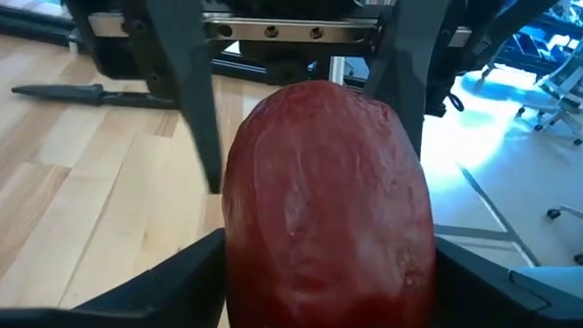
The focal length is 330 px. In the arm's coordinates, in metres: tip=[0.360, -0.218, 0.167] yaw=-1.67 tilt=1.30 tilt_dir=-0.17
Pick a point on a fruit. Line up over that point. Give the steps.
Fruit: at (327, 222)
Where the gripper would land: (324, 243)
Offset right in the picture: about -0.009 m
Offset up in the picture: about -0.020 m, ignoring height (the point only appears above the landing spot because of the viewpoint)
Picture right, in the arm's axes = (cos(yaw), sin(yaw)) = (cos(-1.67), sin(-1.67)) = (-0.099, -0.995)
Picture up, in the arm's axes = (-sin(yaw), cos(yaw)) = (0.995, -0.099)
Move = offset right * picture right + offset up * picture up = -0.009 * (-0.099, -0.995) + (-0.020) * (0.995, -0.099) = (-0.019, 0.011) m
Goal = tip + move = (0.360, -0.218) + (-0.019, 0.011) = (0.341, -0.207) m
Distance to move = sqrt((-0.019)^2 + 0.011^2) = 0.022 m
Lined up before the move (within 0.02 m)? 0.022 >= 0.02, so no
